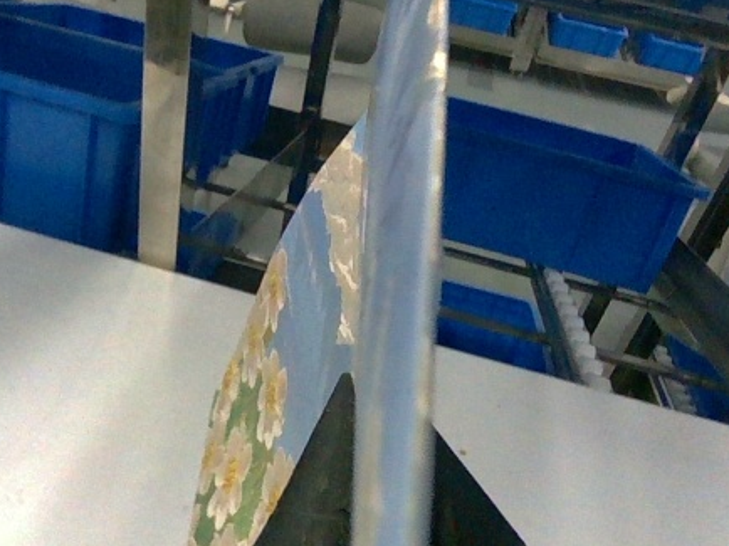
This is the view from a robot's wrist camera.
is the camera less than 60 cm away from the point at x=222, y=118 No.
Estimate, in the real 3D scene, the distance from the point at x=133, y=388 to the point at x=598, y=508. Use cm. A rough figure will do. 35
From the camera's point of view, is the point at x=118, y=160 more than 100 cm away? No.
Does the point at x=136, y=126 or the point at x=133, y=388 sit farther from the camera? point at x=136, y=126
Estimate how far from the lens the point at x=289, y=273 is. Use cm. A rough figure will do. 17
